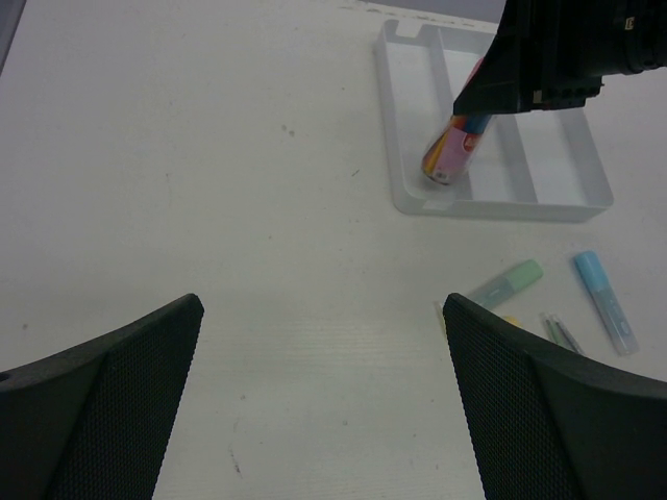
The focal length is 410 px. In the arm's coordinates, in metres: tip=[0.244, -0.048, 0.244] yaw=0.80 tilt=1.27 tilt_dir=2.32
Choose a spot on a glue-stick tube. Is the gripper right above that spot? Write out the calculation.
Glue-stick tube: pixel (449, 158)
Going straight down, the gripper lands at: (280, 389)
Gap right in the picture ≈ 0.152 m
Gap up in the picture ≈ 0.218 m
Picture right, in the arm's axes = (cos(yaw), sin(yaw)) = (cos(0.80), sin(0.80)) = (0.697, 0.717)
Picture up, in the arm's axes = (-sin(yaw), cos(yaw)) = (-0.717, 0.697)
Move = gap right × picture right + gap up × picture up = 0.152 × (0.697, 0.717) + 0.218 × (-0.717, 0.697) = (-0.050, 0.261) m
Goal = tip + move = (0.244, -0.048) + (-0.050, 0.261) = (0.194, 0.213) m
Distance to move = √((-0.050)² + 0.261²) = 0.266 m
Lined up (within 0.02 m)? 0.266 ≥ 0.02, so no
